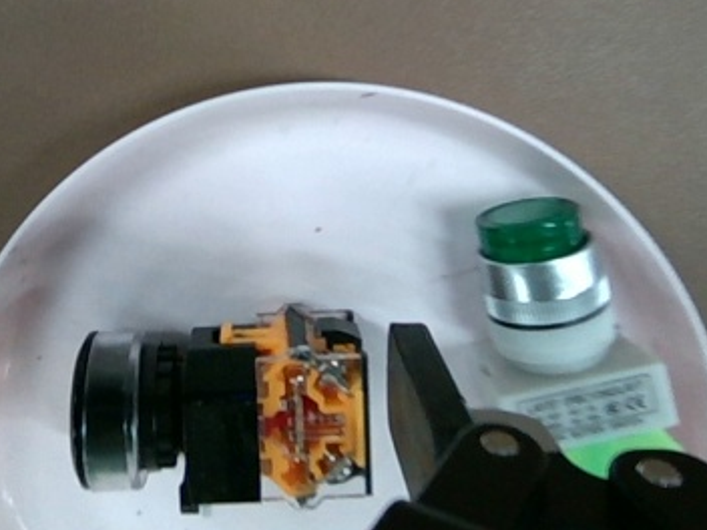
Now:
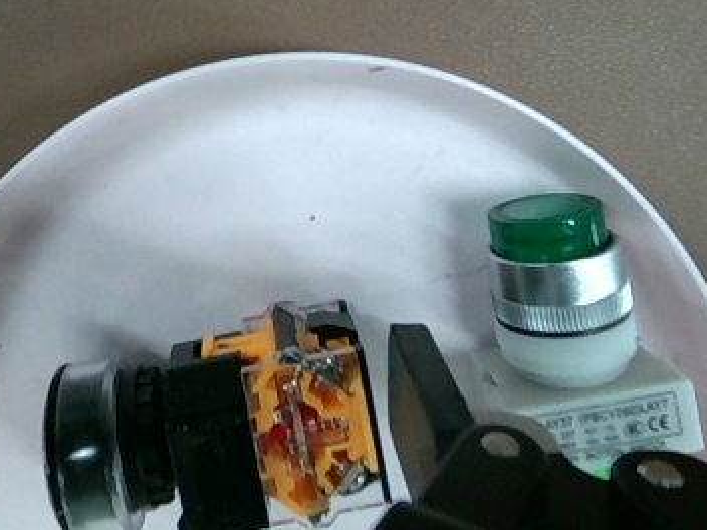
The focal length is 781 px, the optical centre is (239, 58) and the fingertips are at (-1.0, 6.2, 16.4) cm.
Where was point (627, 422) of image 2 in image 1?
[607, 403]
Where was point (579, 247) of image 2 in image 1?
[558, 248]
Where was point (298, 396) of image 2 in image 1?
[303, 390]
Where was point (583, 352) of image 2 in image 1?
[566, 341]
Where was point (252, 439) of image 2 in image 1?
[257, 422]
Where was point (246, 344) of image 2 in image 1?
[260, 336]
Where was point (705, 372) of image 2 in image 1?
[678, 355]
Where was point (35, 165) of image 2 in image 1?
[65, 194]
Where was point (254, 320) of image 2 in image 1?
[267, 315]
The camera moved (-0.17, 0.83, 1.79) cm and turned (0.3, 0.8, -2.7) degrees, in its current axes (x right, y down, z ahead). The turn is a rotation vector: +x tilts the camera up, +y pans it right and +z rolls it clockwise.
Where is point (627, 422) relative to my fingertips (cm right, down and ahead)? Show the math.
Match in image 1: (607, 403)
Lens distortion: small
With the camera's turn undone = (607, 403) rotated by (-0.3, -0.8, 2.7) degrees = (578, 422)
Parallax in x = 578 - 627 = -49 px
Pixels from centre = 578 - 239 = 339 px
Depth = (focal length × move right - pixels from centre × move ahead) / parallax = (781 × (-0.17) - 339 × 1.79) / (-49) = (-132.77 - 606.81) / (-49) = -739.58 / (-49) = 15.1 cm
Right of the camera = (x - centre x) × depth / focal length = (627 - 239) × 15.1 / 781 = 7.5 cm
Down from the camera = (y - centre y) × depth / focal length = (422 - 58) × 15.1 / 781 = 7.0 cm
From the fingertips = (right, down, depth) - fingertips = (7.5, 7.0, 15.1) - (-1.0, 6.2, 16.4) = (8.5, 0.8, -1.3) cm
Would closing now pinch that exact spot? no
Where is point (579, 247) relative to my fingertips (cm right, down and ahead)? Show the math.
Match in image 1: (558, 248)
Lens distortion: small
With the camera's turn undone = (558, 248) rotated by (-0.3, -0.8, 2.7) degrees = (536, 266)
Parallax in x = 536 - 579 = -43 px
Pixels from centre = 536 - 239 = 297 px
Depth = (focal length × move right - pixels from centre × move ahead) / parallax = (781 × (-0.17) - 297 × 1.79) / (-43) = (-132.77 - 531.63) / (-43) = -664.4 / (-43) = 15.5 cm
Right of the camera = (x - centre x) × depth / focal length = (579 - 239) × 15.5 / 781 = 6.7 cm
Down from the camera = (y - centre y) × depth / focal length = (247 - 58) × 15.5 / 781 = 3.8 cm
From the fingertips = (right, down, depth) - fingertips = (6.7, 3.8, 15.5) - (-1.0, 6.2, 16.4) = (7.7, -2.4, -0.9) cm
Would closing now pinch that exact spot? no
